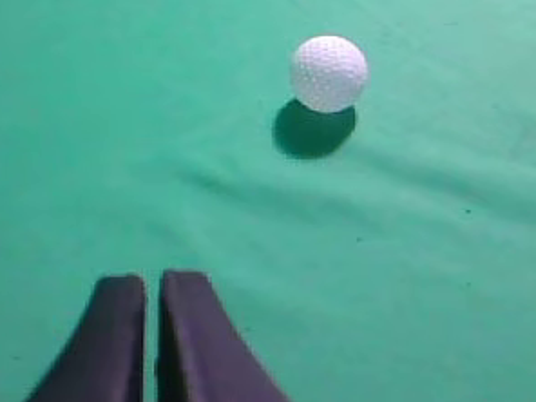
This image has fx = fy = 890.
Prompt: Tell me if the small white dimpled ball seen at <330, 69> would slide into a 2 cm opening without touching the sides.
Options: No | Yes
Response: No

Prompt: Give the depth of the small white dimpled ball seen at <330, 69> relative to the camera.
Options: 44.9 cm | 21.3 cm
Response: 44.9 cm

